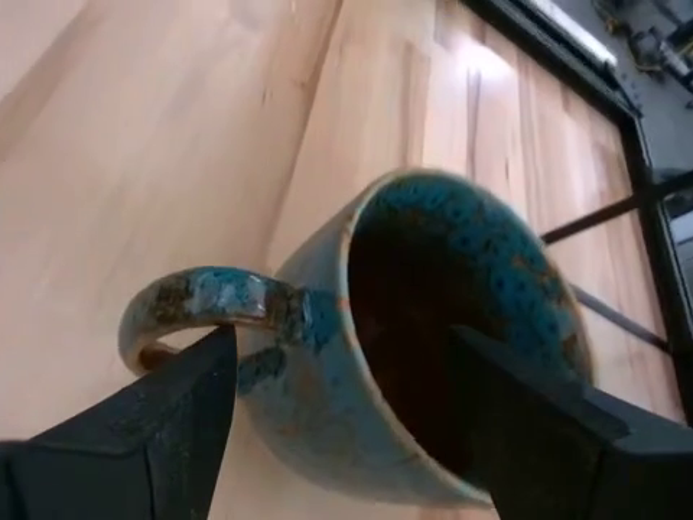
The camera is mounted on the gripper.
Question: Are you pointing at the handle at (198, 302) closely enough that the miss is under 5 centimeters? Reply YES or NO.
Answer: YES

